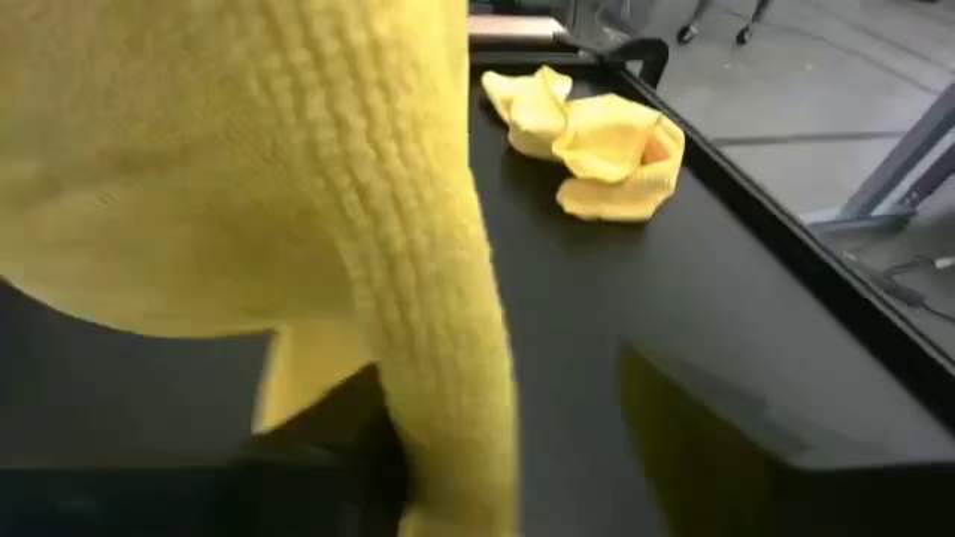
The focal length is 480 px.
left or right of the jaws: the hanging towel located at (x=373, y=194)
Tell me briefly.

left

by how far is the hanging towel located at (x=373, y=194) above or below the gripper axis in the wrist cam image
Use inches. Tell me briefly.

1.7 inches up in the tool frame.

